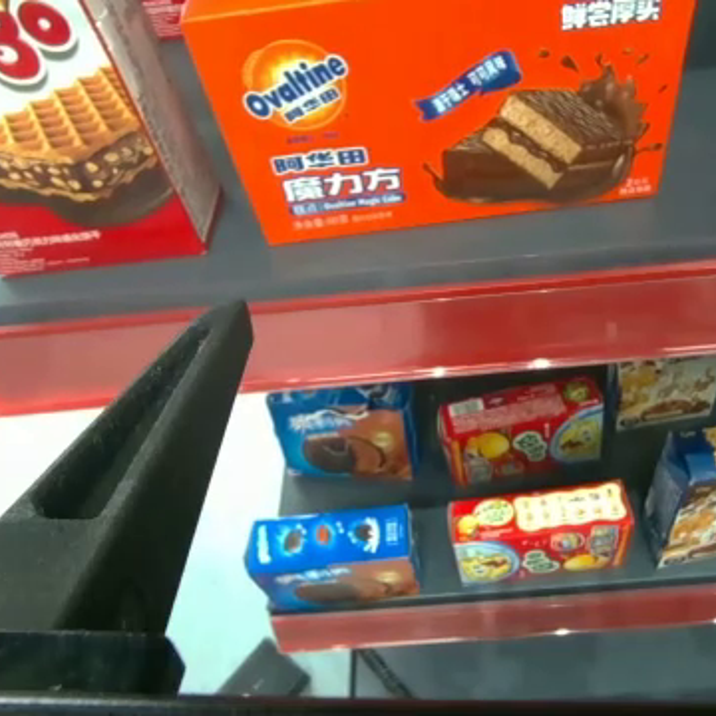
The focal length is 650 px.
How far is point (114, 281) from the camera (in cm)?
22.4
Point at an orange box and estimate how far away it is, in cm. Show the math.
Position in the image: (414, 112)
Edge pixels: (219, 122), (671, 122)
Size in the image = 671 - 219 = 452 px
True size ≈ 14.7 cm
Depth = focal length × true size / size in the image = 650 × 14.7 / 452 = 21.1 cm
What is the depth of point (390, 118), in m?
0.21
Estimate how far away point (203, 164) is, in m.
0.23
